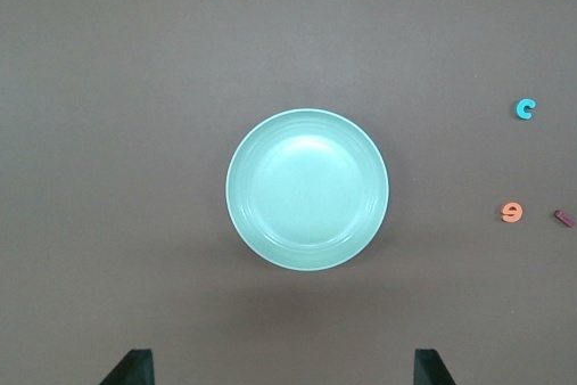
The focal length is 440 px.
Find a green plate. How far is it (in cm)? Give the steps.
Position in the image: (307, 175)
Opposite edges: (307, 108), (307, 270)
Size in the image = 270 − 108 = 162 px
Physical size ≈ 19.7 cm
Distance = focal length × physical size / size in the image = 440 × 19.7 / 162 = 53.5 cm
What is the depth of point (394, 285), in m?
0.573
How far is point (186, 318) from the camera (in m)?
0.575
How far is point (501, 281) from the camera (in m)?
0.573
